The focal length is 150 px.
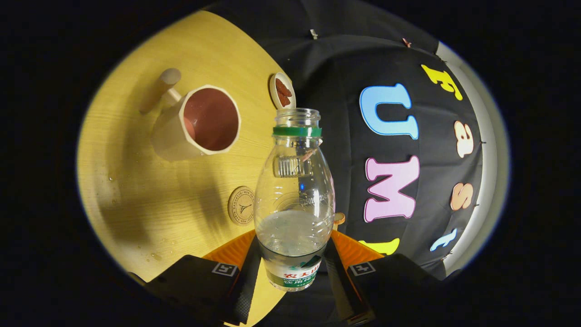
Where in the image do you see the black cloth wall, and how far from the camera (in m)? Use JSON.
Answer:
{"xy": [345, 68], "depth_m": 0.619}

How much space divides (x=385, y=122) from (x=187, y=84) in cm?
75.4

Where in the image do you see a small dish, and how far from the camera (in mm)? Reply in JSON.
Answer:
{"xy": [282, 91], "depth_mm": 549}

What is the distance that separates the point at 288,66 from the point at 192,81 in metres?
0.785

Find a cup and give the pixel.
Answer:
(199, 122)

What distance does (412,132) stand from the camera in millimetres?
540

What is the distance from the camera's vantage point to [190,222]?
6.51 inches

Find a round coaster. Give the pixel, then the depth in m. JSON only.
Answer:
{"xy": [240, 205], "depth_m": 0.273}

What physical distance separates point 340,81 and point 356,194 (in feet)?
2.220

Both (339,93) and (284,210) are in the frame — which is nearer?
(284,210)

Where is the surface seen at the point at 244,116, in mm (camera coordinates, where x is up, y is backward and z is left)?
(163, -363, 137)

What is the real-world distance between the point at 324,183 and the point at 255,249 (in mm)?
82

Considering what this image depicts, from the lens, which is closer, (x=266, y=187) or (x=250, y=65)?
(x=266, y=187)

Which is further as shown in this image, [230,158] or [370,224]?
[370,224]

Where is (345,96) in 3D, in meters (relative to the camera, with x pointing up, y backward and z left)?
(0.422, -0.633, -0.251)

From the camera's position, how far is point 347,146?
2.105ft

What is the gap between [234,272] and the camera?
0.197 ft

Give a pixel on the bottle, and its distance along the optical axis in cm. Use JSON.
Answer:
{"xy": [293, 195], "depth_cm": 9.2}

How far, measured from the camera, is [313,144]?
9.5 cm

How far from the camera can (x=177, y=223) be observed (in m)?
0.142

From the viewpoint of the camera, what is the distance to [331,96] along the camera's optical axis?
25.76 inches

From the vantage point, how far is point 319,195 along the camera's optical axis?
0.095m
